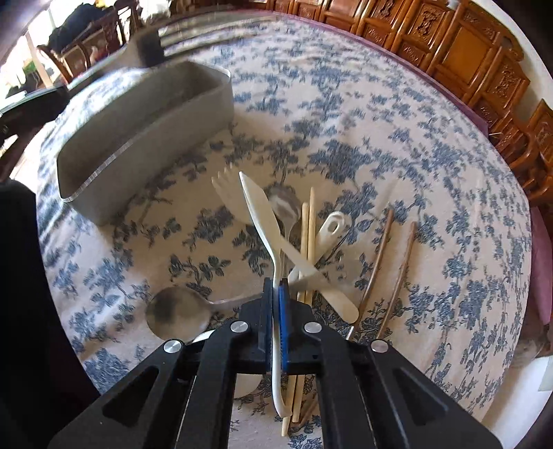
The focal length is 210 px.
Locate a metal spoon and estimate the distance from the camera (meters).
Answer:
(176, 311), 0.144 meters

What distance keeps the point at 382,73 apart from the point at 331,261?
42.3cm

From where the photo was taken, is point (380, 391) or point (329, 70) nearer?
point (380, 391)

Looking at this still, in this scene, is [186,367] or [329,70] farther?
[329,70]

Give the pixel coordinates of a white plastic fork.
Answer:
[225, 193]

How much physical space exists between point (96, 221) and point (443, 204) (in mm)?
383

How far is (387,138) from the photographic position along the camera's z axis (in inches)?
8.81

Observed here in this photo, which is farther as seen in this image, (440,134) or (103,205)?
(440,134)

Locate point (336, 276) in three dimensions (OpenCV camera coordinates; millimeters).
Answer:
(49, 34, 161)

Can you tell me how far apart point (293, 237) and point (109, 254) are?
0.566ft

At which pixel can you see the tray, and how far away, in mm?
(145, 138), 143 mm

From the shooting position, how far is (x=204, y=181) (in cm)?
18.6

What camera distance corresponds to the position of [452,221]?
18.8 cm

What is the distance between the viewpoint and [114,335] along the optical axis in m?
0.130

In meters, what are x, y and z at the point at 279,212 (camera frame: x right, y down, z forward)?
(0.004, -0.017, 0.176)

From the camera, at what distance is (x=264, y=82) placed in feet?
0.828

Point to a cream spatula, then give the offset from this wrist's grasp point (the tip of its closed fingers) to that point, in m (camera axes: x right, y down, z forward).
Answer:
(325,240), offset (0.038, -0.030, 0.036)

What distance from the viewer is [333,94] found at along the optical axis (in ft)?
0.819

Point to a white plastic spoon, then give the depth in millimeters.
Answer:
[258,211], 131 millimeters

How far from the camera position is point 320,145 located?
208 millimetres

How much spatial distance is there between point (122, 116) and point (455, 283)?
17.29 inches

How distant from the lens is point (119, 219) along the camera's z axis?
16.8 centimetres
